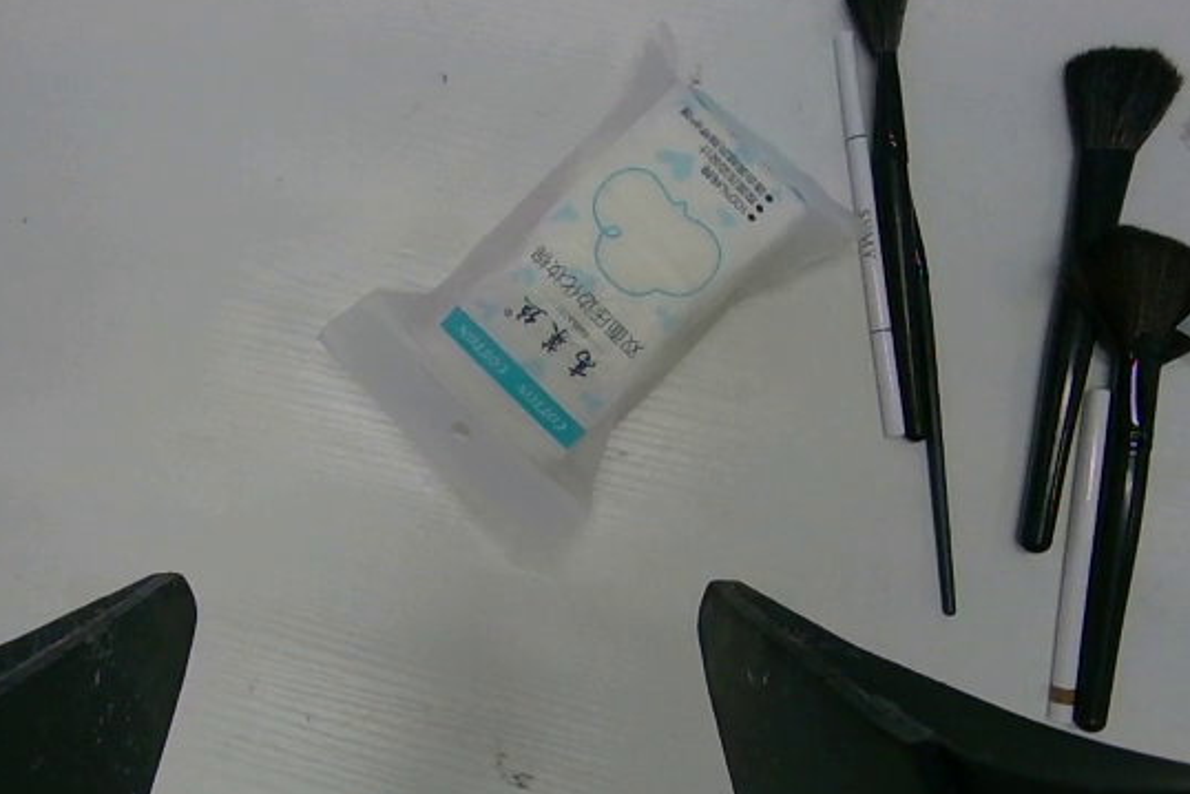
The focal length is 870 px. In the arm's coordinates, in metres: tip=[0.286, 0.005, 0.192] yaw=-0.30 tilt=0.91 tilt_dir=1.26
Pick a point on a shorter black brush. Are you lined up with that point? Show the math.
Shorter black brush: pixel (1122, 485)
Going straight down, the gripper lands at: (454, 554)
Error right in the picture ~ 0.247 m
Error up in the picture ~ 0.027 m
Picture right, in the arm's axes = (cos(yaw), sin(yaw)) = (cos(-0.30), sin(-0.30)) = (0.955, -0.296)
Picture up, in the arm's axes = (-sin(yaw), cos(yaw)) = (0.296, 0.955)
Move = error right * picture right + error up * picture up = 0.247 * (0.955, -0.296) + 0.027 * (0.296, 0.955) = (0.244, -0.047) m
New position = tip + move = (0.286, 0.005) + (0.244, -0.047) = (0.530, -0.042) m
Distance to move = sqrt(0.244**2 + (-0.047)**2) = 0.248 m
Lined up (within 0.02 m)? 0.248 >= 0.02, so no
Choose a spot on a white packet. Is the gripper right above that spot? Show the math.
White packet: pixel (598, 317)
Going straight down, the gripper lands at: (454, 554)
Error right in the picture ~ 0.047 m
Error up in the picture ~ 0.079 m
Picture right, in the arm's axes = (cos(yaw), sin(yaw)) = (cos(-0.30), sin(-0.30)) = (0.955, -0.296)
Picture up, in the arm's axes = (-sin(yaw), cos(yaw)) = (0.296, 0.955)
Move = error right * picture right + error up * picture up = 0.047 * (0.955, -0.296) + 0.079 * (0.296, 0.955) = (0.068, 0.062) m
New position = tip + move = (0.286, 0.005) + (0.068, 0.062) = (0.354, 0.067) m
Distance to move = sqrt(0.068**2 + 0.062**2) = 0.092 m
Lined up (within 0.02 m)? 0.092 >= 0.02, so no
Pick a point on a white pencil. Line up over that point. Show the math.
White pencil: pixel (861, 173)
Going straight down, the gripper lands at: (454, 554)
Error right in the picture ~ 0.152 m
Error up in the picture ~ 0.143 m
Picture right, in the arm's axes = (cos(yaw), sin(yaw)) = (cos(-0.30), sin(-0.30)) = (0.955, -0.296)
Picture up, in the arm's axes = (-sin(yaw), cos(yaw)) = (0.296, 0.955)
Move = error right * picture right + error up * picture up = 0.152 * (0.955, -0.296) + 0.143 * (0.296, 0.955) = (0.187, 0.092) m
New position = tip + move = (0.286, 0.005) + (0.187, 0.092) = (0.473, 0.097) m
Distance to move = sqrt(0.187**2 + 0.092**2) = 0.208 m
Lined up before the move (within 0.02 m)? 0.208 >= 0.02, so no
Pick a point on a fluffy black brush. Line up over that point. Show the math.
Fluffy black brush: pixel (1078, 328)
Going straight down, the gripper lands at: (454, 554)
Error right in the picture ~ 0.229 m
Error up in the picture ~ 0.085 m
Picture right, in the arm's axes = (cos(yaw), sin(yaw)) = (cos(-0.30), sin(-0.30)) = (0.955, -0.296)
Picture up, in the arm's axes = (-sin(yaw), cos(yaw)) = (0.296, 0.955)
Move = error right * picture right + error up * picture up = 0.229 * (0.955, -0.296) + 0.085 * (0.296, 0.955) = (0.244, 0.013) m
New position = tip + move = (0.286, 0.005) + (0.244, 0.013) = (0.530, 0.018) m
Distance to move = sqrt(0.244**2 + 0.013**2) = 0.244 m
Lined up before the move (within 0.02 m)? 0.244 >= 0.02, so no
